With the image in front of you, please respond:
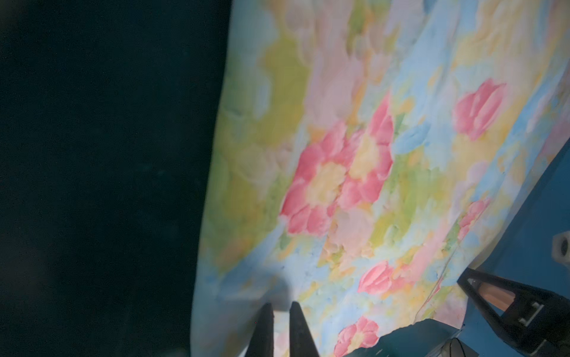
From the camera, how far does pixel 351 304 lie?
0.432 feet

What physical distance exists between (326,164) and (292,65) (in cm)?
3.5

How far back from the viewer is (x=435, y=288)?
0.213 meters

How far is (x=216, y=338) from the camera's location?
3.27 inches

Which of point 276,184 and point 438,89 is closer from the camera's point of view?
point 276,184

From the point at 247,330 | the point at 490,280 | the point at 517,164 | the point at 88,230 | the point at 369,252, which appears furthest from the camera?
the point at 490,280

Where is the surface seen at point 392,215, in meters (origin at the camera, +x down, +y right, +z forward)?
(0.016, 0.064, 0.115)

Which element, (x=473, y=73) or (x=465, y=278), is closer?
(x=473, y=73)

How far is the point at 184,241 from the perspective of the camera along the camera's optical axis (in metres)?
0.065

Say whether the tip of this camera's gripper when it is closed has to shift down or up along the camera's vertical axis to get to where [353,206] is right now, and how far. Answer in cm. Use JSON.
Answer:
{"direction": "up", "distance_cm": 4.1}

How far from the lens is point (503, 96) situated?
0.129 m

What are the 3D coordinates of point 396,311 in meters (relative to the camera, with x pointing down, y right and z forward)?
(0.105, 0.102, 0.178)

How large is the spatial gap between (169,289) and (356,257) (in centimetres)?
9.2

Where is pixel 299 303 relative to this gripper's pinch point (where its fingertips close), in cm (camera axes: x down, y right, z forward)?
(0.3, 0.8, 0.0)

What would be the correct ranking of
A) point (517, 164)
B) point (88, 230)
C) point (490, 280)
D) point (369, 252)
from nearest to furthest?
point (88, 230) < point (369, 252) < point (517, 164) < point (490, 280)

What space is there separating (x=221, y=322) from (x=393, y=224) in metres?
0.103

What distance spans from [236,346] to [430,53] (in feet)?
0.471

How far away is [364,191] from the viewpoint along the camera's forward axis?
9.6 cm

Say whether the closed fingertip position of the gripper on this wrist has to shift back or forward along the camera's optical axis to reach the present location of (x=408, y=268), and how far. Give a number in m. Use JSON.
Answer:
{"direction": "forward", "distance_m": 0.060}

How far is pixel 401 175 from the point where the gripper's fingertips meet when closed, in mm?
85

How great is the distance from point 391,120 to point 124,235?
10.5 centimetres

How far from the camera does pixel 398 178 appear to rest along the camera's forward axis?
10.6 centimetres

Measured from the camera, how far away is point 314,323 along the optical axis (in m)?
0.116

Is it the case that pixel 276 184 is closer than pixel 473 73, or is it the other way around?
pixel 276 184

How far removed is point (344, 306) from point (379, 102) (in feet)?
0.378

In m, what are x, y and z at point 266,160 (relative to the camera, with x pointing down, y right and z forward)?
(-0.007, -0.005, 0.066)

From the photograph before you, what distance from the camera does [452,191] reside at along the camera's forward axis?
14.3 cm
